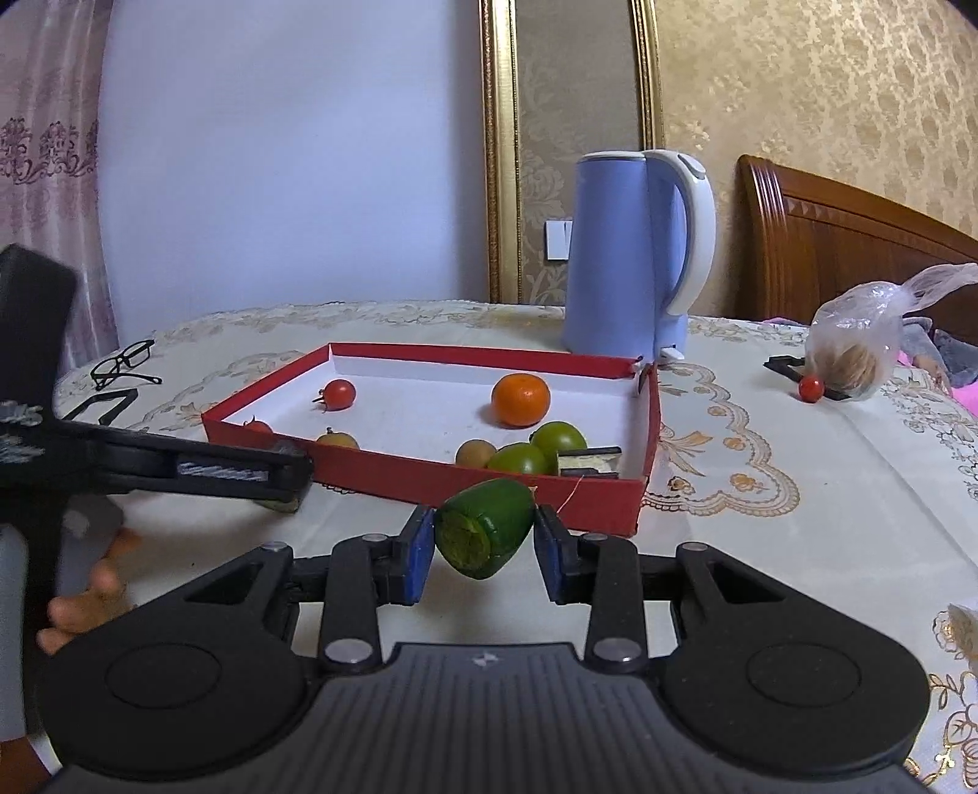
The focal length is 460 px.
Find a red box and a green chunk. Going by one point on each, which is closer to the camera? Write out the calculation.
Red box: at (422, 398), depth ≈ 39.1 cm
Green chunk: at (480, 528), depth ≈ 12.5 cm
Compare the depths: 12.5 < 39.1
Closer to the camera: green chunk
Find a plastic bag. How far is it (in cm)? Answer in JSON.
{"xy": [854, 337], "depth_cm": 32.6}
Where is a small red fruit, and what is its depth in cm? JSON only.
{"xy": [810, 387], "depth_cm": 35.9}
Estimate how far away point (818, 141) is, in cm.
83.9
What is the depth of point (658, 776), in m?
0.034
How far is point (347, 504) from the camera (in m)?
0.258
